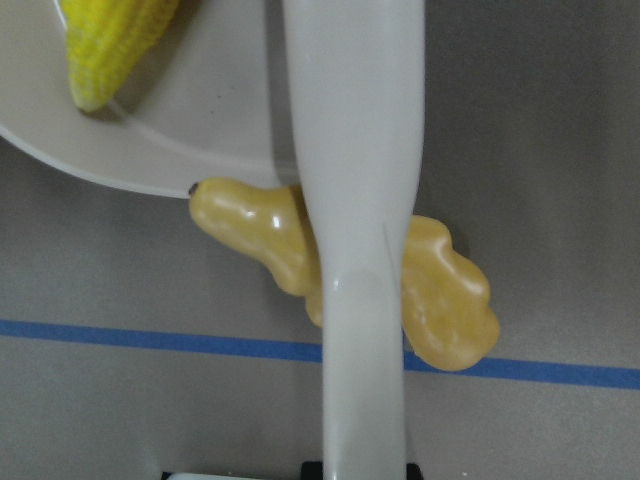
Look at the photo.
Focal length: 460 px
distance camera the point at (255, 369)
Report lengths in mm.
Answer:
From the viewpoint of this photo, the point at (255, 369) is 241 mm away.
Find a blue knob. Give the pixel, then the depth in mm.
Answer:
I can't answer that: there isn't a blue knob in the photo.
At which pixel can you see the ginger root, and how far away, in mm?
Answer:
(440, 290), 183 mm
